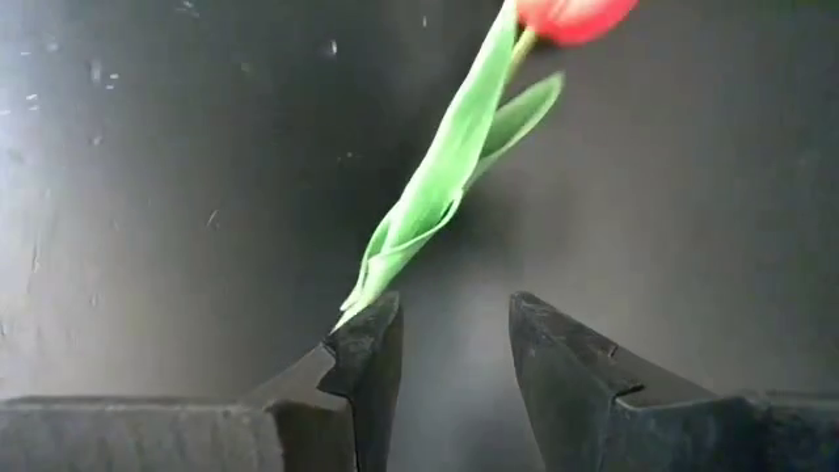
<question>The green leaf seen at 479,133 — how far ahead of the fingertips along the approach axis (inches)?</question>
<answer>It's 1.4 inches.</answer>
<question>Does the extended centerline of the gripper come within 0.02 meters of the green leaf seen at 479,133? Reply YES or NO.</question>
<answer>NO</answer>
